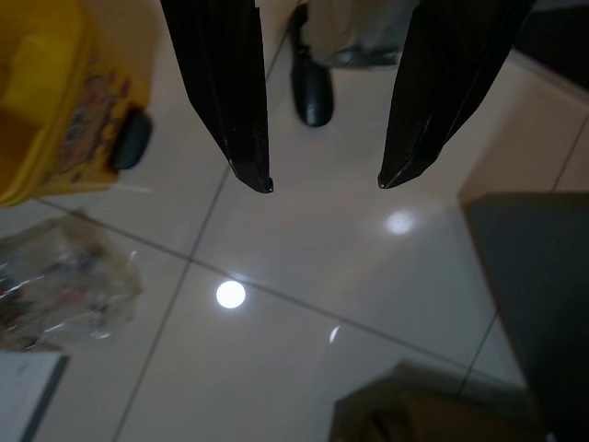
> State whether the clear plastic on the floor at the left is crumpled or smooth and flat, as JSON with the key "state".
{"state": "crumpled"}
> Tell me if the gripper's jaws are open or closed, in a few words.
The jaws are open.
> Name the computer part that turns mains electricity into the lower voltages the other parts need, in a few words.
The power supply unit
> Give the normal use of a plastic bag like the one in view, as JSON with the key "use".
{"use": "holding or carrying items"}
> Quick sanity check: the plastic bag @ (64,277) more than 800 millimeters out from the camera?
No.
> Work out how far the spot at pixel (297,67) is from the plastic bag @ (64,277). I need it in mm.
Around 488 millimeters, point to point.
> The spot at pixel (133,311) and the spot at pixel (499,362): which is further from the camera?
The farther one is the spot at pixel (499,362).
